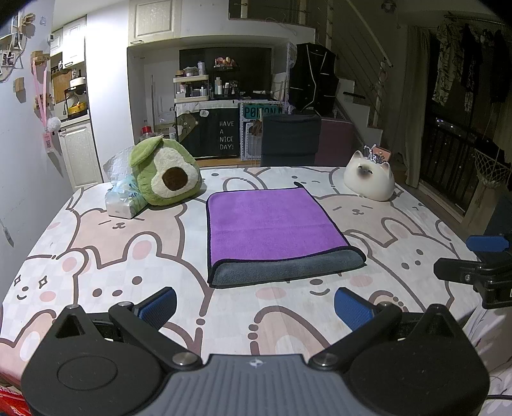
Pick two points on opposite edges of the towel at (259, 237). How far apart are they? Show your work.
Actual size ≈ 29.5 cm
Edges: (207, 241), (341, 232)
Size in the image = √((341 - 207)² + (241 - 232)²) = 134 px
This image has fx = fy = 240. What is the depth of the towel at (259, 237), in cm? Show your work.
Distance = focal length · actual size / size in the image = 240 · 29.5 / 134 = 52.8 cm
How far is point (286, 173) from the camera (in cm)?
78.3
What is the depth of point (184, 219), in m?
0.549
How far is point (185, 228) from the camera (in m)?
0.521
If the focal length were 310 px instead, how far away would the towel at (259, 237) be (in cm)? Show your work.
Distance = focal length · actual size / size in the image = 310 · 29.5 / 134 = 68.2 cm
